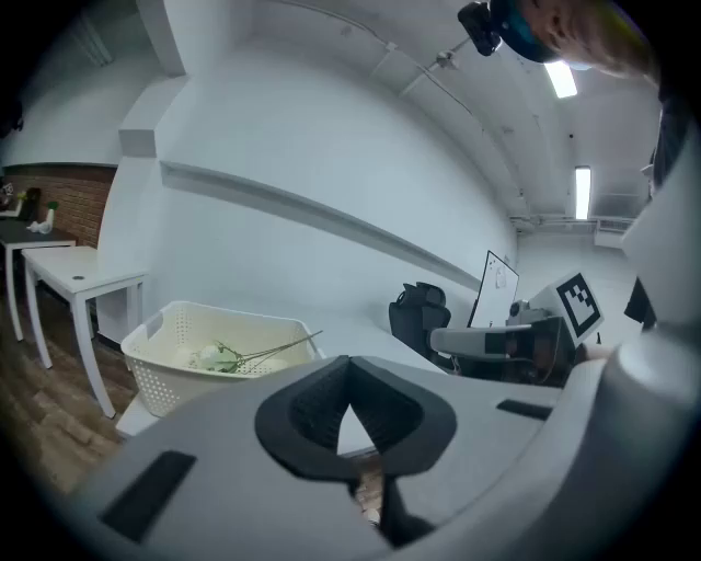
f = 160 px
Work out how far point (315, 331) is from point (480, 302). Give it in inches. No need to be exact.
72in

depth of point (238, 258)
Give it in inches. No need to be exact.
41in

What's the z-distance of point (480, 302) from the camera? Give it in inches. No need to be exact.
62in

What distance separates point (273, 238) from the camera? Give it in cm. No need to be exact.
112cm

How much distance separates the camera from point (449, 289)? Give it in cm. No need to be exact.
206cm

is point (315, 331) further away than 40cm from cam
yes

